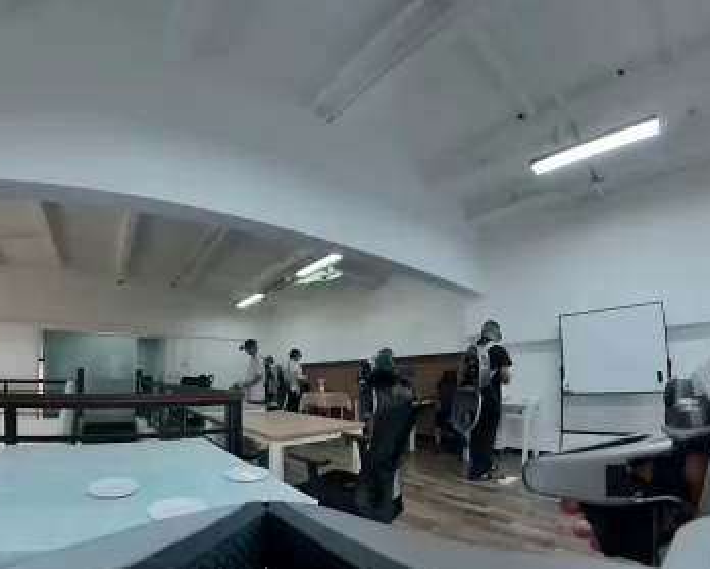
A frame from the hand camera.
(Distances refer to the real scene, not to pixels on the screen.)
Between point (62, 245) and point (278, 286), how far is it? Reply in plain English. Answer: Roughly 4.28 metres.
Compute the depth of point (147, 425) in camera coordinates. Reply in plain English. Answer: Roughly 4.32 metres from the viewpoint.
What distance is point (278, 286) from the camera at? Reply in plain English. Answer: It's 5.58 metres away.
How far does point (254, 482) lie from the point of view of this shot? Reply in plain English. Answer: Estimated at 0.79 metres.
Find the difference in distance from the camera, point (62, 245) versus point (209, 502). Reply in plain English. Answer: Estimated 3.52 metres.
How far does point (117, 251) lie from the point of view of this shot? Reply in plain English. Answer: Close to 4.90 metres.
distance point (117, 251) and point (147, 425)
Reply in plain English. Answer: Estimated: 3.52 metres.
